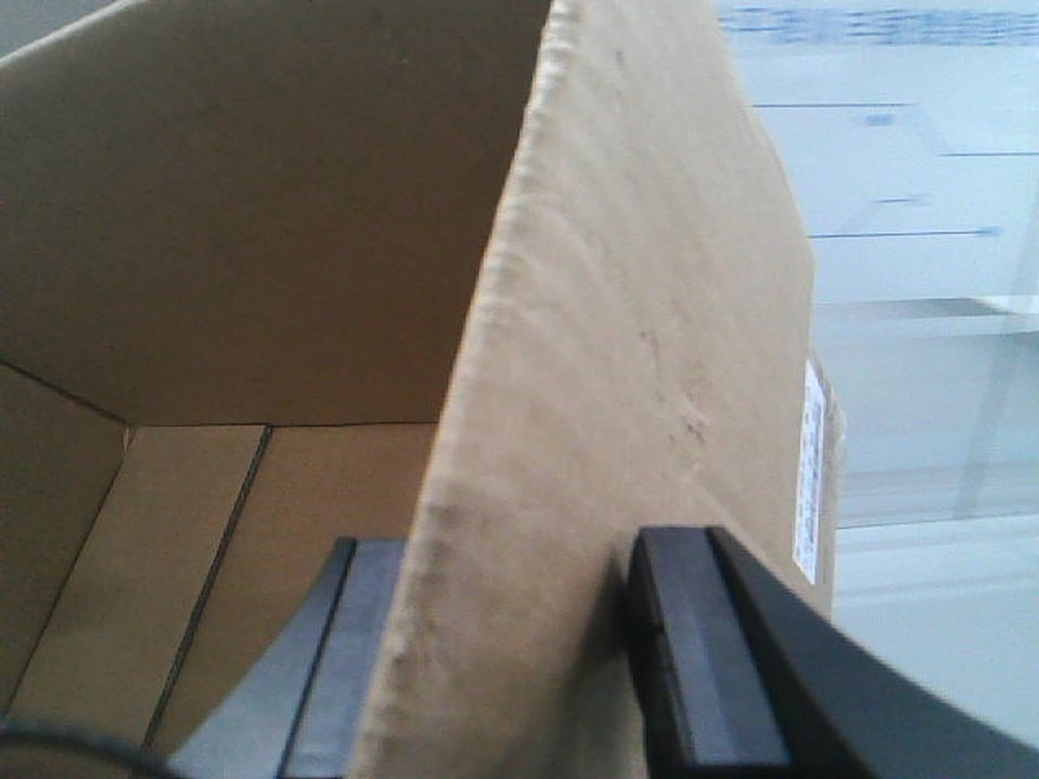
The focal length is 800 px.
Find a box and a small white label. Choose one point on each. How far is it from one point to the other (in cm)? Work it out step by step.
Box: pixel (319, 215), depth ≈ 29.0 cm
Small white label: pixel (809, 477), depth ≈ 23.4 cm
Gap in the image plane ≈ 17.9 cm
Depth gap = 29.0 - 23.4 = 5.6 cm
Straight-line distance = √(gap in the image plane² + depth gap²) = √(17.9² + 5.6²) = 18.8 cm
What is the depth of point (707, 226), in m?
0.152
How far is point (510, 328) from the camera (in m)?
0.091
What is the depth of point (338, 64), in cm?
21.9
